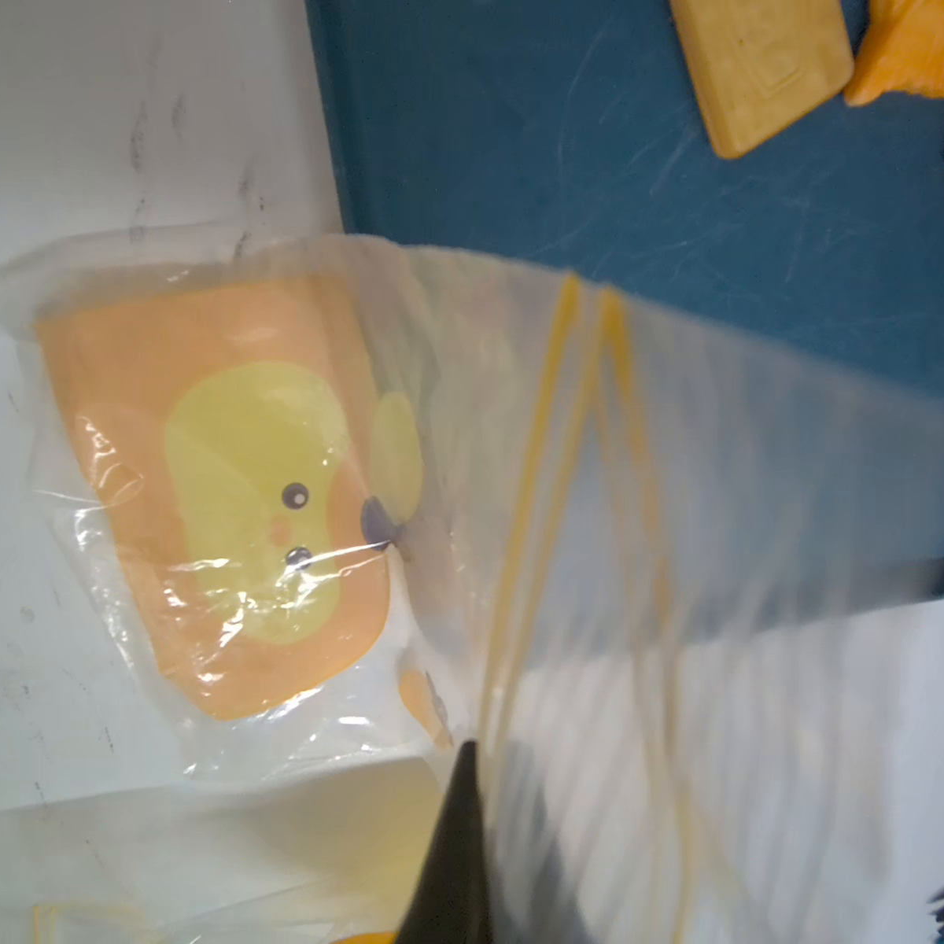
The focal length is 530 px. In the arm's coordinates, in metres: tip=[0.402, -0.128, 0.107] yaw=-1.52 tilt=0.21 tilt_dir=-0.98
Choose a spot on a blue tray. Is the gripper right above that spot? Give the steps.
Blue tray: pixel (510, 116)
Going straight down, the gripper lands at: (449, 536)
Gap right in the picture ≈ 0.019 m
Gap up in the picture ≈ 0.112 m
Picture right, in the arm's axes = (cos(yaw), sin(yaw)) = (cos(-1.52), sin(-1.52)) = (0.051, -0.999)
Picture up, in the arm's axes = (-sin(yaw), cos(yaw)) = (0.999, 0.051)
Move = gap right × picture right + gap up × picture up = 0.019 × (0.051, -0.999) + 0.112 × (0.999, 0.051) = (0.113, -0.013) m
Goal = tip + move = (0.402, -0.128) + (0.113, -0.013) = (0.515, -0.141) m
Distance to move = √(0.113² + (-0.013)²) = 0.114 m
Lined up (within 0.02 m)? 0.114 ≥ 0.02, so no
